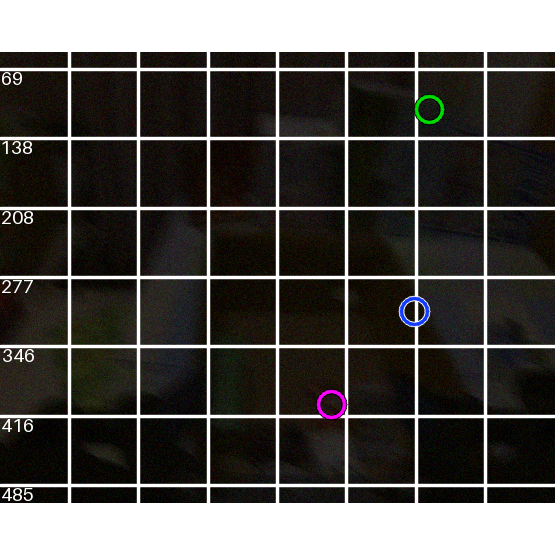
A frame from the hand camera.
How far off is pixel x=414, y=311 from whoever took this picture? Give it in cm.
36.1
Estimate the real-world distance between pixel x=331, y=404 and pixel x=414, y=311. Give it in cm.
13.4
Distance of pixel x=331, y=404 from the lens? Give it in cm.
37.9
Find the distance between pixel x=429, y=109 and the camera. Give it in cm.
52.8
